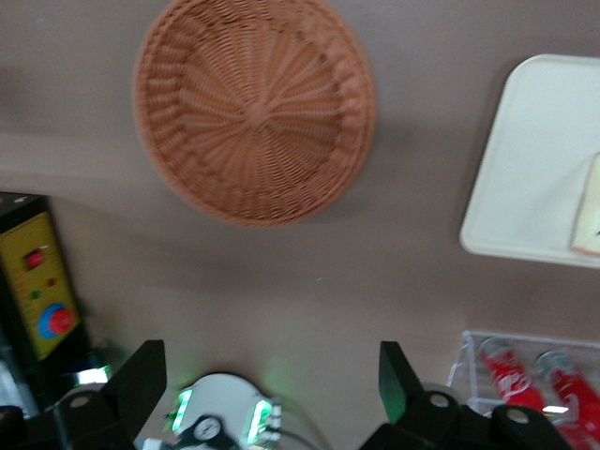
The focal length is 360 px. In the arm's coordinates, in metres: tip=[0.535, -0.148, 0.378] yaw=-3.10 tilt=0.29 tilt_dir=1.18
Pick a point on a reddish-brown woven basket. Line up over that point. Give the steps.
Reddish-brown woven basket: pixel (255, 94)
Spot straight below the gripper: (323, 157)
Error right in the picture ≈ -0.090 m
Error up in the picture ≈ 0.082 m
Picture right, in the arm's axes = (cos(yaw), sin(yaw)) = (cos(-3.10), sin(-3.10)) = (-0.999, -0.042)
Picture up, in the arm's axes = (-sin(yaw), cos(yaw)) = (0.042, -0.999)
Move = error right · picture right + error up · picture up = -0.090 · (-0.999, -0.042) + 0.082 · (0.042, -0.999) = (0.093, -0.078) m
Goal = tip + move = (0.535, -0.148) + (0.093, -0.078) = (0.628, -0.226) m
Length of the move = √(0.093² + (-0.078)²) = 0.121 m
Lined up to begin with (within 0.02 m)? 0.121 ≥ 0.02, so no
